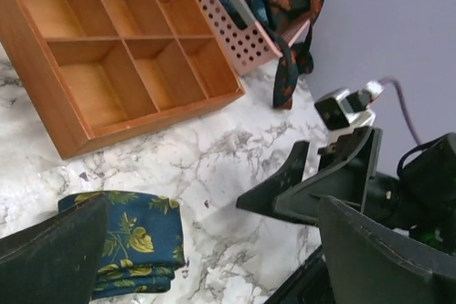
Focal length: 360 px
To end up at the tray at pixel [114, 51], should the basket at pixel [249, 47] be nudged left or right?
Left
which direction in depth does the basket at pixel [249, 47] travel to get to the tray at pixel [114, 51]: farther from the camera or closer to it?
Closer
